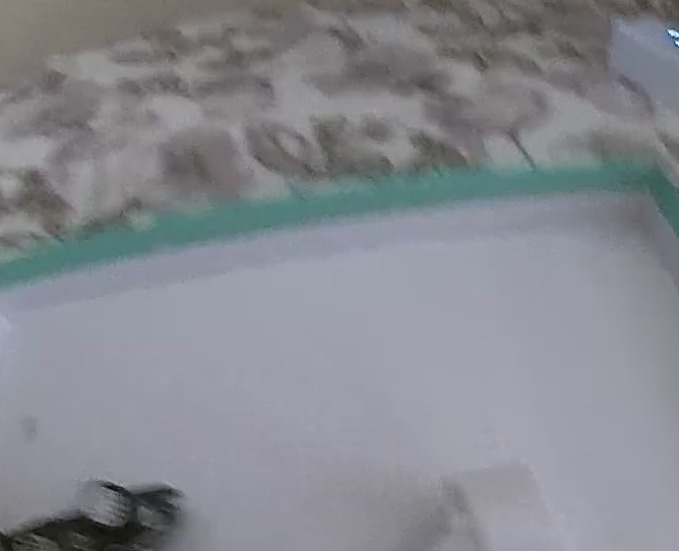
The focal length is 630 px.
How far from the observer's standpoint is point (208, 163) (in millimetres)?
309

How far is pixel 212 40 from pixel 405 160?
20.8cm

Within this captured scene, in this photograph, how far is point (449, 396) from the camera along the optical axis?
0.200 meters

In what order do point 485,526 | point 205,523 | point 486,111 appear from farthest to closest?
point 486,111
point 205,523
point 485,526

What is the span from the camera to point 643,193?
9.29 inches

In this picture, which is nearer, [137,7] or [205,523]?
[205,523]

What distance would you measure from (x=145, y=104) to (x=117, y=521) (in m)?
0.283

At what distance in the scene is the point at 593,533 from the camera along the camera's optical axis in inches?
6.34

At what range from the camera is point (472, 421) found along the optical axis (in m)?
0.192

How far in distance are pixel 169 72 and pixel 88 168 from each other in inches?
4.08

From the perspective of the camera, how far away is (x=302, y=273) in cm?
24.5

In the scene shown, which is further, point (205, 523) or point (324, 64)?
point (324, 64)

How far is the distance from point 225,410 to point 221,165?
0.471 feet

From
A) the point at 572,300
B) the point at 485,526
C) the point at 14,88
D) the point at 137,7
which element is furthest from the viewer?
the point at 137,7

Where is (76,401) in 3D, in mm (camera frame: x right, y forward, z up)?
(-100, 218, -44)

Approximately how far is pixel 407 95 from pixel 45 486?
261 millimetres

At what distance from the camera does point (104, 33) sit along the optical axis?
0.477m

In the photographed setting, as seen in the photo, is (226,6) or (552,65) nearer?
(552,65)

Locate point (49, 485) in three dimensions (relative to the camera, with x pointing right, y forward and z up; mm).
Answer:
(-104, 195, -70)

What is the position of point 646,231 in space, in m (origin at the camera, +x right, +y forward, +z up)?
(0.127, 0.240, 0.022)

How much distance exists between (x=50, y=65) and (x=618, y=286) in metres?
0.443

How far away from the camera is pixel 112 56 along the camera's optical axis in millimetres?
431

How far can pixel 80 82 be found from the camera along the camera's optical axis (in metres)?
0.409
